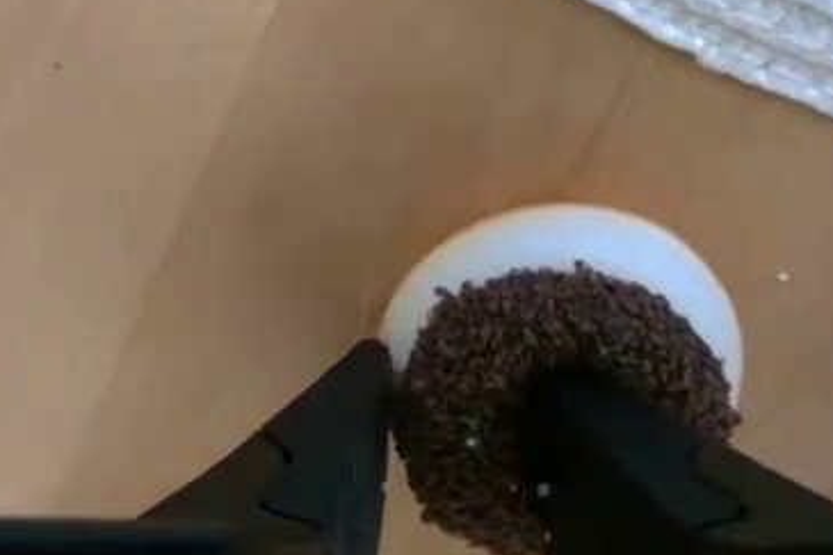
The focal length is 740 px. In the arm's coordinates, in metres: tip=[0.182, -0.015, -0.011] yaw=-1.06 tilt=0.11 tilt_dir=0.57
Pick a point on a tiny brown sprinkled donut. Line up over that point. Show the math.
Tiny brown sprinkled donut: pixel (631, 341)
Spot straight below the gripper: (431, 373)
Offset right in the image ~ 0.020 m
Offset up in the image ~ 0.014 m
Image right, in the arm's axes = (cos(yaw), sin(yaw)) = (cos(-1.06), sin(-1.06)) = (0.489, -0.872)
Image up, in the arm's axes = (-sin(yaw), cos(yaw)) = (0.872, 0.489)
Move = offset right * image right + offset up * image up = 0.020 * (0.489, -0.872) + 0.014 * (0.872, 0.489) = (0.022, -0.011) m
New position = tip + move = (0.182, -0.015) + (0.022, -0.011) = (0.204, -0.026) m
Distance to move = sqrt(0.022**2 + (-0.011)**2) = 0.025 m
Lined up before the move (within 0.02 m)? 0.025 >= 0.02, so no
